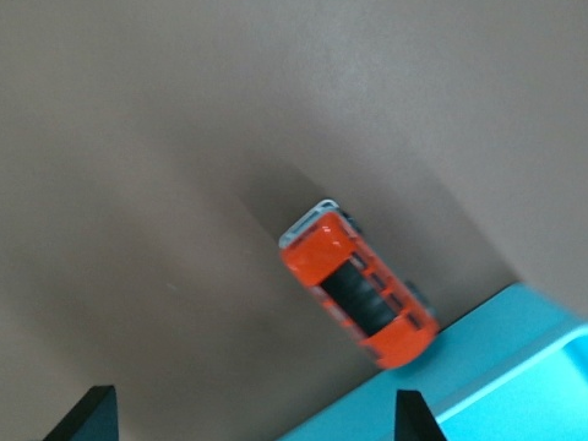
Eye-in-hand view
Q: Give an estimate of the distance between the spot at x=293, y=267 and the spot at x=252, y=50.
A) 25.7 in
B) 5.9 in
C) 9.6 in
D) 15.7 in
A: B
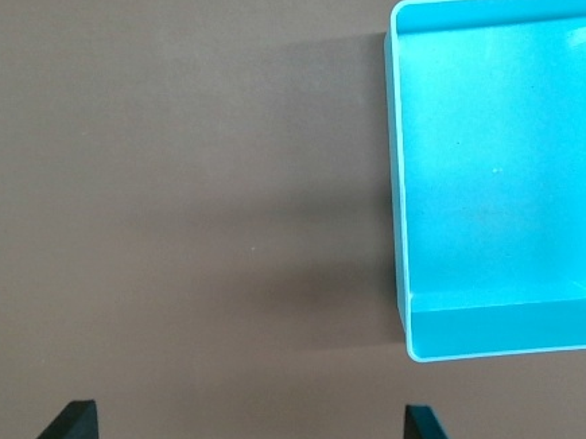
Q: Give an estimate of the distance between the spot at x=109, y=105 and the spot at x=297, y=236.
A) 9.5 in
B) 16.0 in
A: A
